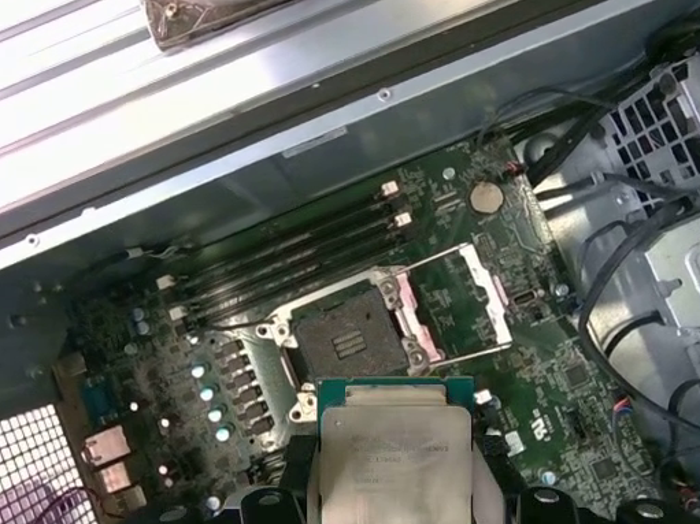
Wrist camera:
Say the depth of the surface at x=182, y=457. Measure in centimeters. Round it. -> approximately 33 centimeters
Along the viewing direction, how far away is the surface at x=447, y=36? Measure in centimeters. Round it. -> approximately 19 centimeters
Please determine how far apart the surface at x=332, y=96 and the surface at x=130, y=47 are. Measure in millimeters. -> approximately 257 millimeters
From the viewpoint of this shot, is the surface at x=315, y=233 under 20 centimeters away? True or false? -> false
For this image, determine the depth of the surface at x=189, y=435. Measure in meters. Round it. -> approximately 0.34 meters
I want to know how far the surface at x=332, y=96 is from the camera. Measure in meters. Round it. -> approximately 0.20 meters
